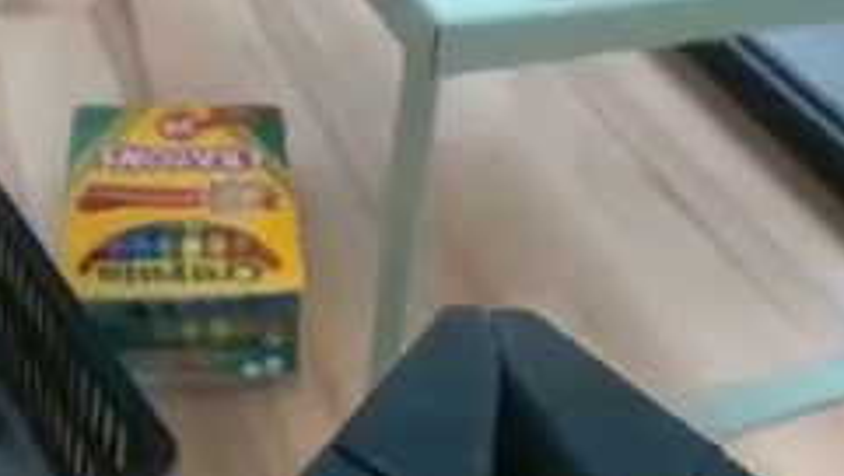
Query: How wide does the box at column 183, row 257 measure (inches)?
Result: About 2.8 in.
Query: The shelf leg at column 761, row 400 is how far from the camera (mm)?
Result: About 353 mm.
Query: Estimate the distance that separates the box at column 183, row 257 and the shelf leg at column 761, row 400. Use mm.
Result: About 183 mm.
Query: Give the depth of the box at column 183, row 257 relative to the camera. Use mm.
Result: About 342 mm.
